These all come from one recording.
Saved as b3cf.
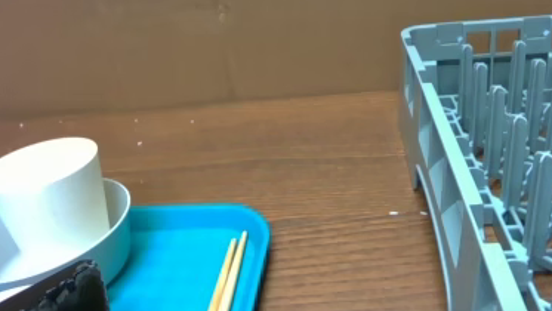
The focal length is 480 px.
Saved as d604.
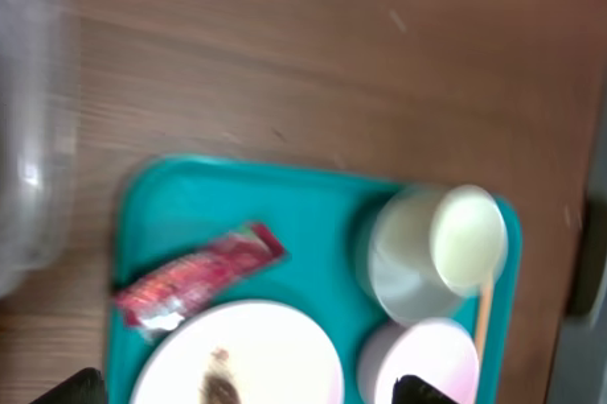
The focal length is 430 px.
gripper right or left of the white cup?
left
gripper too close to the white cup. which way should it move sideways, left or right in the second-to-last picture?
right
